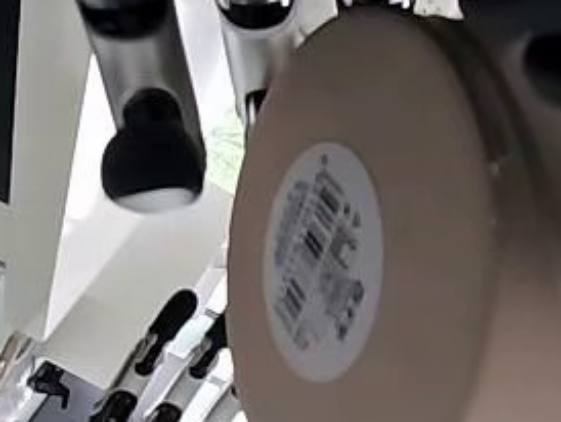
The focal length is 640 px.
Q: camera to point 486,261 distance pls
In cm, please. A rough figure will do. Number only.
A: 7
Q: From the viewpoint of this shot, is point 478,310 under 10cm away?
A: yes
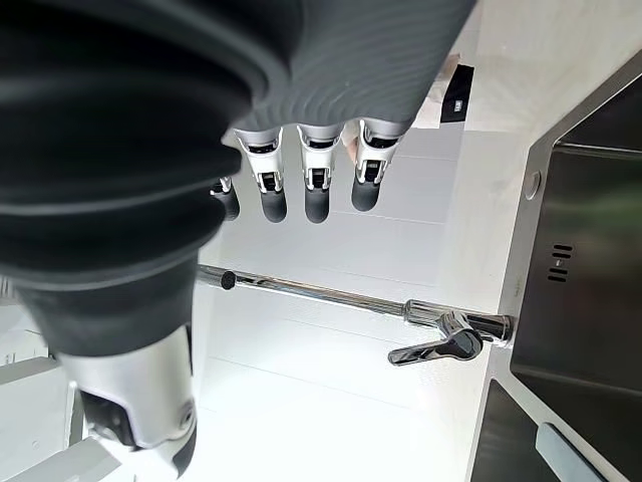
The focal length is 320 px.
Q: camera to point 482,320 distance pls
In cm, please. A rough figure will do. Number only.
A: 44
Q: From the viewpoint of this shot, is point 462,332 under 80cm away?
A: yes
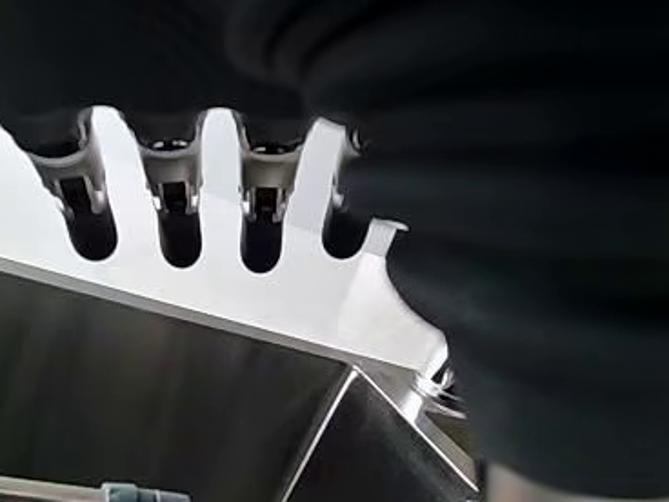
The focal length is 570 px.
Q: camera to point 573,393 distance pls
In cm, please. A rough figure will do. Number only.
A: 7
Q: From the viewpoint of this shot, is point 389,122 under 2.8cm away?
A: no
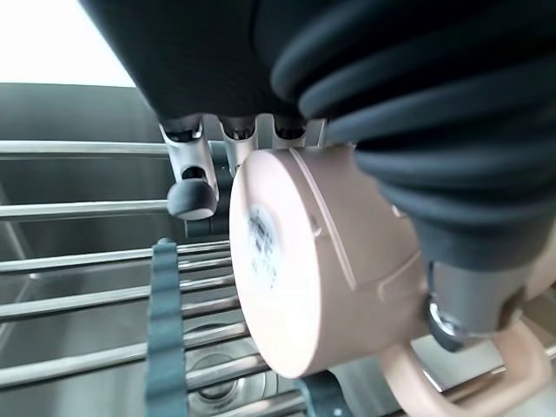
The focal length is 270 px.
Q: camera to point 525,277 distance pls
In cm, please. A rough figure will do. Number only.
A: 7
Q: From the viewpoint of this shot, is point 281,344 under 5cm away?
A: no
